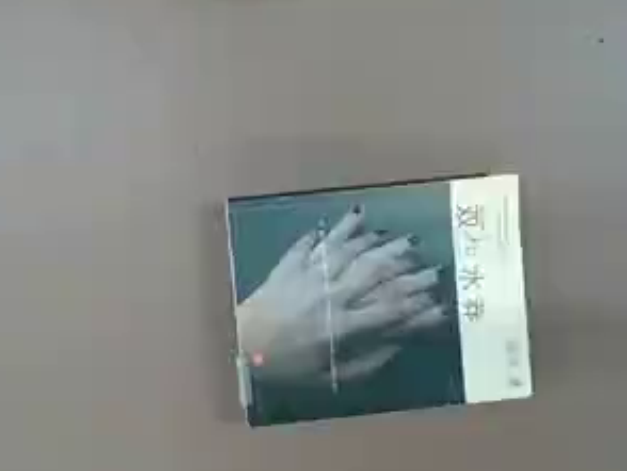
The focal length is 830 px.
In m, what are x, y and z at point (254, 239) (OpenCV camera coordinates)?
(-0.042, 0.003, 0.580)

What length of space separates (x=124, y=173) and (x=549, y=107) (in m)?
0.31

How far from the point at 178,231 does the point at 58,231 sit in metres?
0.09

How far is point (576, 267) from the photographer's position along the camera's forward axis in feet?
2.07

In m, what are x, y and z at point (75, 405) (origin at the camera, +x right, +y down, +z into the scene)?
(-0.181, 0.130, 0.609)

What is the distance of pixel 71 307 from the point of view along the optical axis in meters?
0.60

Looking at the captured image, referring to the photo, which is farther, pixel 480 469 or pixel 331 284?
pixel 480 469

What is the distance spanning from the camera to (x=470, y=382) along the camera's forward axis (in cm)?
61.0

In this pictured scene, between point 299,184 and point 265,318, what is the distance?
103 millimetres

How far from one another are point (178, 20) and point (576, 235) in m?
0.33

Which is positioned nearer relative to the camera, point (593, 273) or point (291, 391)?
point (291, 391)

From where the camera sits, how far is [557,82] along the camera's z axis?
0.62 m

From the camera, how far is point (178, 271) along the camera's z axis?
0.61m

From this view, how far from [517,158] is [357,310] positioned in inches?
6.35

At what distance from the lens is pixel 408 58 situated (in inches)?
23.97

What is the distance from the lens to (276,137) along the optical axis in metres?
0.61

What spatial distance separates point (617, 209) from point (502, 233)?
9.1 centimetres

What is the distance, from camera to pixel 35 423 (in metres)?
0.61

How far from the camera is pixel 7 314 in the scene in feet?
1.97

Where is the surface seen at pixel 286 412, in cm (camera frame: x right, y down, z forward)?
(-2.0, 12.7, 59.0)
